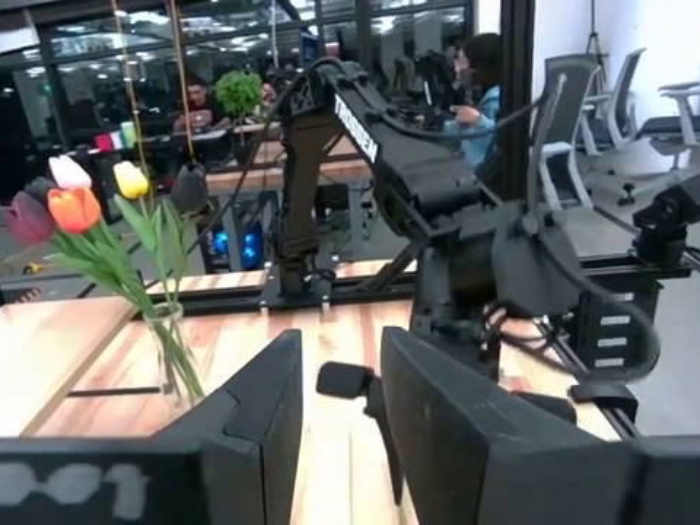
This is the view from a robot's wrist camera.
[request] Would packing the bloom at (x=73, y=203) away shrink the tally of items left of the gripper in the camera's view?
[reply] Yes.
[request] To slide the bloom toward the centre of the photo, which side of it should I push, right or left?
[reply] Left.
